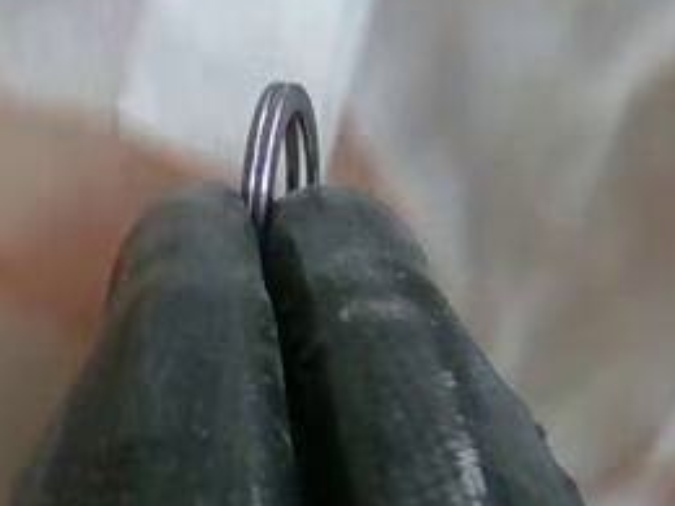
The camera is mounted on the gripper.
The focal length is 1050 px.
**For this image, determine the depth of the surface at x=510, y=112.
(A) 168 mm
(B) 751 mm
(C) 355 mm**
(A) 168 mm

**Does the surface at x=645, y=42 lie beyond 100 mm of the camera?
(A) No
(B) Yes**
(B) Yes

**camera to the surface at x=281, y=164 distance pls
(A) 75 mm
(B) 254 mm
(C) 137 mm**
(C) 137 mm

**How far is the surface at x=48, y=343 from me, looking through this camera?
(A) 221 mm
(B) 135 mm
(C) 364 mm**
(B) 135 mm

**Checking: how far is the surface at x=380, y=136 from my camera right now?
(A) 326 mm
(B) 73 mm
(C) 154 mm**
(C) 154 mm

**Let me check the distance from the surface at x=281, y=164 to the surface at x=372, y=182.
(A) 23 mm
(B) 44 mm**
(A) 23 mm

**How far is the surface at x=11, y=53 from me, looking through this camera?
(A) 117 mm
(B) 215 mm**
(A) 117 mm

